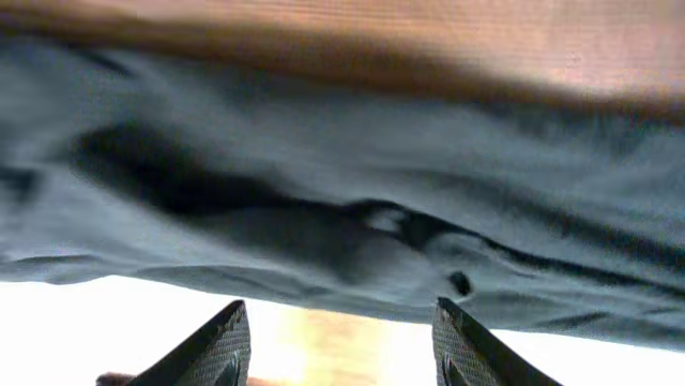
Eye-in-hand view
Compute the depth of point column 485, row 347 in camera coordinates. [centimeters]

6.6cm

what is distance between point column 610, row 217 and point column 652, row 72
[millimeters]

79mm

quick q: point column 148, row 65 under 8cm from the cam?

no

